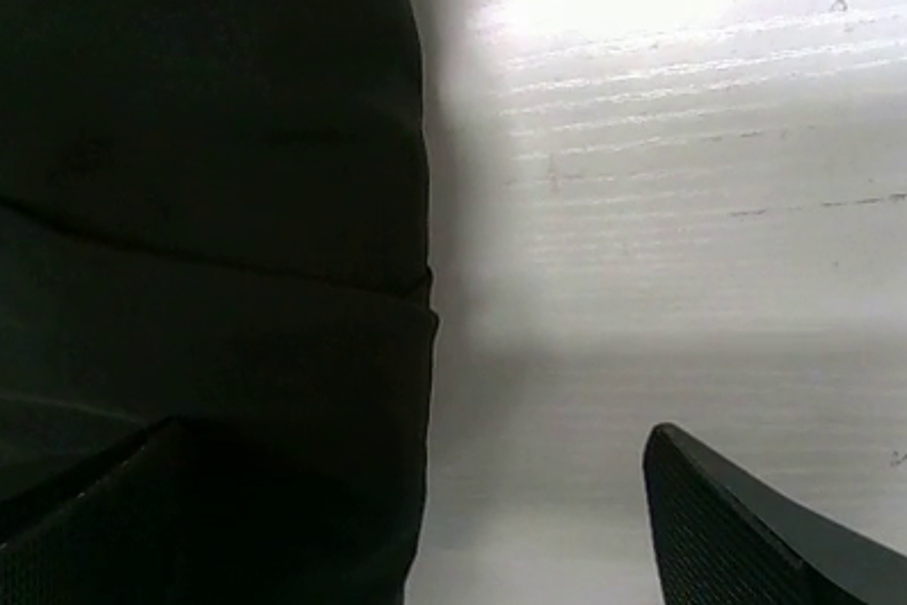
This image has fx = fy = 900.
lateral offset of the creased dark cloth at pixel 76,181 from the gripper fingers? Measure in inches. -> Left 2.2 inches
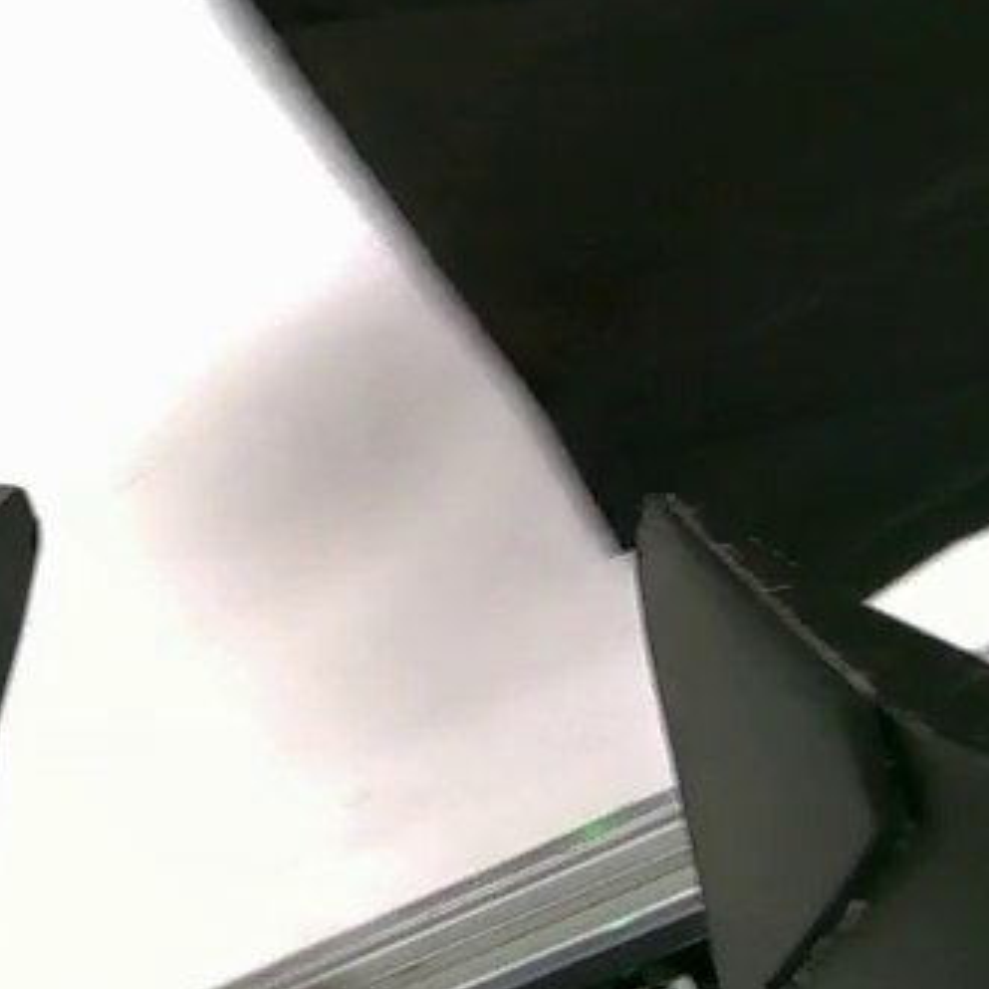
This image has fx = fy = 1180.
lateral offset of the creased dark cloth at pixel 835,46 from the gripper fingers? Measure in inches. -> Right 4.5 inches
